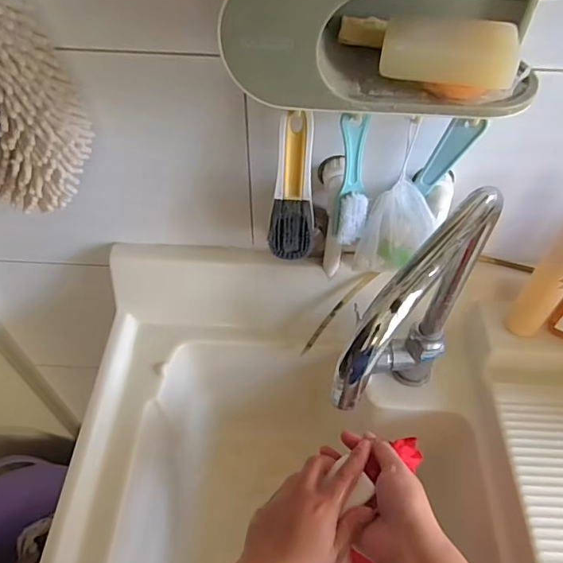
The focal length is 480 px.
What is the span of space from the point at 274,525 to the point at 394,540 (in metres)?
0.098

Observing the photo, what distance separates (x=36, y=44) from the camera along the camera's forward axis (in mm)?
428

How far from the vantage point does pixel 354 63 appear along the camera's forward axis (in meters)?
0.395

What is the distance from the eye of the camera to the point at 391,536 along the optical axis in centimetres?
37.2

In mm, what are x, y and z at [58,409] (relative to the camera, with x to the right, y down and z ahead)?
(-440, 254, 953)

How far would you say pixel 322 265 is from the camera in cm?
62.0

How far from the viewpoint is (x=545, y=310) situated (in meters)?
0.553

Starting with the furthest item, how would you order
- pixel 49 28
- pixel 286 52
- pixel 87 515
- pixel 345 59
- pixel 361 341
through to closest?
pixel 87 515 > pixel 49 28 > pixel 345 59 > pixel 286 52 > pixel 361 341

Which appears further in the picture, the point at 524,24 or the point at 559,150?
the point at 559,150

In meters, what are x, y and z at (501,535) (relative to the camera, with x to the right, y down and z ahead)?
(0.236, 0.273, 0.503)

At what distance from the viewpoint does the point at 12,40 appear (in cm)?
40.6

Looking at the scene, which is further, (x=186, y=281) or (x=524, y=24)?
(x=186, y=281)

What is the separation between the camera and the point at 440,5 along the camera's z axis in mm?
409

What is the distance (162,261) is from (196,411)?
235 millimetres

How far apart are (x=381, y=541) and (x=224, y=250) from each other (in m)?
0.401

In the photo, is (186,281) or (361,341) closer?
(361,341)

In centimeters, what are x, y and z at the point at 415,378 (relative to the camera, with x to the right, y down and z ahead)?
(17.3, 12.7, 61.5)

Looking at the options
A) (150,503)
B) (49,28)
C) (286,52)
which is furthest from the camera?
(150,503)

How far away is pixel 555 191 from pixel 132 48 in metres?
0.489

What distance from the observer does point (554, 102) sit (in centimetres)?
53.7

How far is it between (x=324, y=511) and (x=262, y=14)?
375mm

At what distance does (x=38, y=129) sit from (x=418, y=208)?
1.218 ft

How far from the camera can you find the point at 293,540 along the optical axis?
377mm
